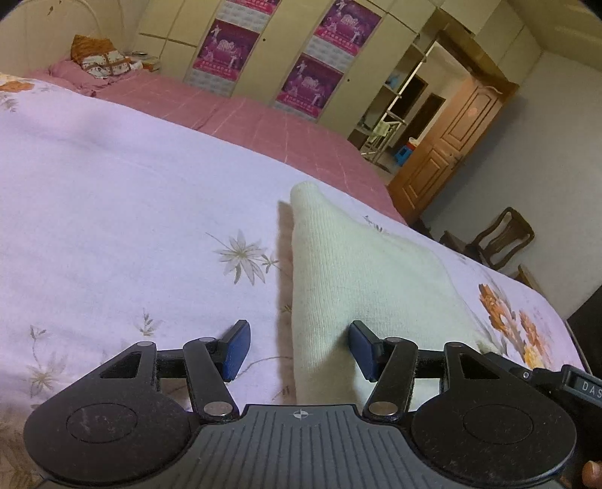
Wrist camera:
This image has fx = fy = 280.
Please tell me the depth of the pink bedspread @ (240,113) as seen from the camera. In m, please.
1.40

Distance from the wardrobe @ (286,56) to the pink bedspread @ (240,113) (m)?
0.84

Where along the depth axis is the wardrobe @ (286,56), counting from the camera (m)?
1.74

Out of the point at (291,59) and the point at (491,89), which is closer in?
point at (291,59)

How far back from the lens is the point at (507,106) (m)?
2.13

